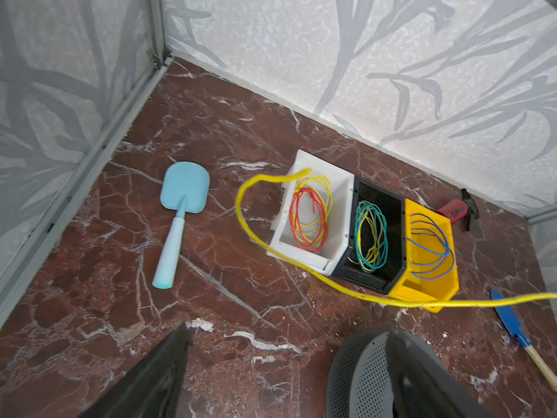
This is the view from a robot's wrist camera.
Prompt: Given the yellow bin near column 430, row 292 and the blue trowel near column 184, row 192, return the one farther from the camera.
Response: the yellow bin

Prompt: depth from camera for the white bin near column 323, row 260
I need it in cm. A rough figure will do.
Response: ~40 cm

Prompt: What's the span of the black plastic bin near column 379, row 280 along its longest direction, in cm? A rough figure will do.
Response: ~18 cm

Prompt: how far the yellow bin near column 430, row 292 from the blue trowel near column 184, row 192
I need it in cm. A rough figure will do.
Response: ~51 cm

